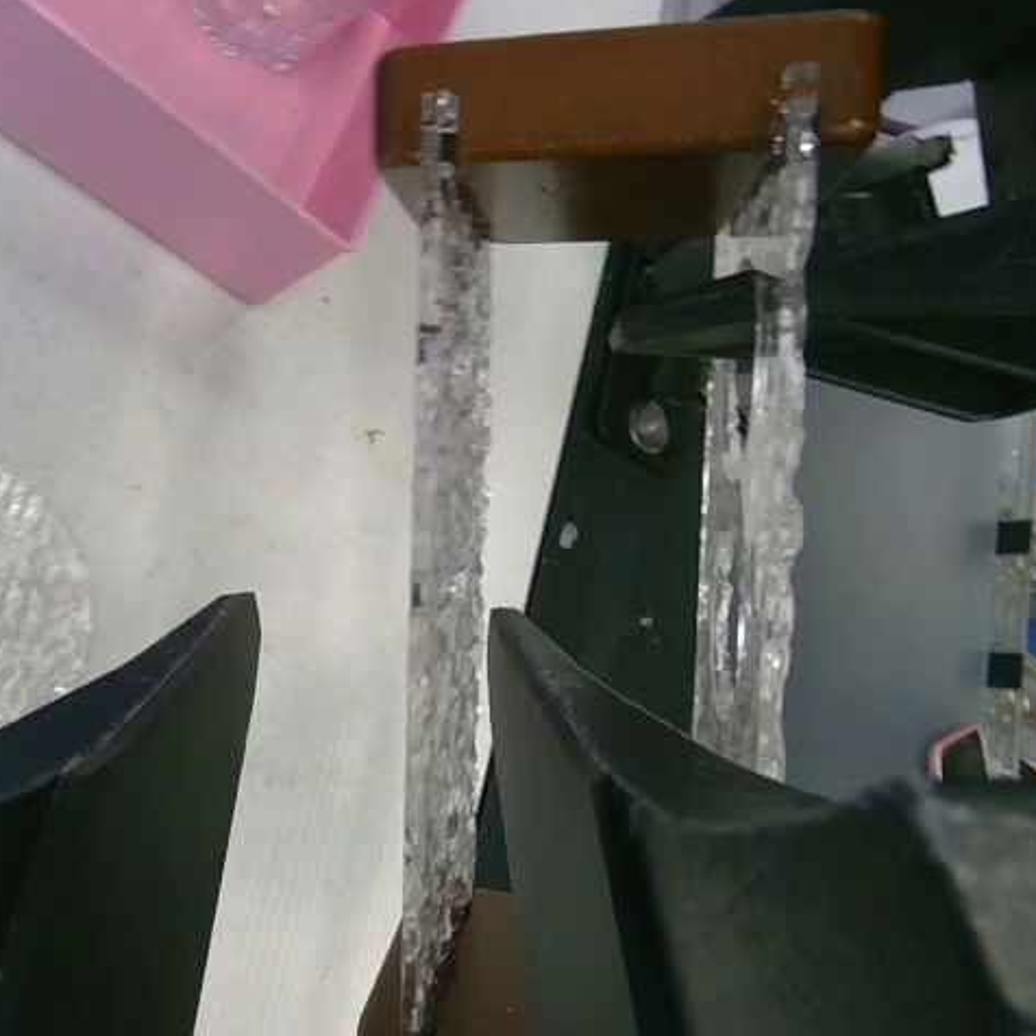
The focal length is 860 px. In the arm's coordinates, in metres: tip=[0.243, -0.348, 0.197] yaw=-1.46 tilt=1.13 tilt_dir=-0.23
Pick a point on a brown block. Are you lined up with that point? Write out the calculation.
Brown block: at (627, 133)
Going straight down, the gripper lands at: (96, 628)
Gap right in the picture ~ 0.017 m
Gap up in the picture ~ 0.074 m
Picture right, in the arm's axes = (cos(yaw), sin(yaw)) = (cos(-1.46), sin(-1.46)) = (0.111, -0.994)
Picture up, in the arm's axes = (-sin(yaw), cos(yaw)) = (0.994, 0.111)
Move = gap right * picture right + gap up * picture up = 0.017 * (0.111, -0.994) + 0.074 * (0.994, 0.111) = (0.075, -0.009) m
New position = tip + move = (0.243, -0.348) + (0.075, -0.009) = (0.318, -0.357) m
Length of the move = sqrt(0.075**2 + (-0.009)**2) = 0.076 m
Lined up (within 0.02 m)? 0.076 >= 0.02, so no
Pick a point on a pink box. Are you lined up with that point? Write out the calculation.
Pink box: at (240, 164)
Going straight down, the gripper lands at: (96, 628)
Gap right in the picture ~ 0.016 m
Gap up in the picture ~ 0.141 m
Picture right, in the arm's axes = (cos(yaw), sin(yaw)) = (cos(-1.46), sin(-1.46)) = (0.111, -0.994)
Picture up, in the arm's axes = (-sin(yaw), cos(yaw)) = (0.994, 0.111)
Move = gap right * picture right + gap up * picture up = 0.016 * (0.111, -0.994) + 0.141 * (0.994, 0.111) = (0.142, 0.000) m
New position = tip + move = (0.243, -0.348) + (0.142, 0.000) = (0.385, -0.348) m
Length of the move = sqrt(0.142**2 + 0.000**2) = 0.142 m
Lined up (within 0.02 m)? 0.142 >= 0.02, so no
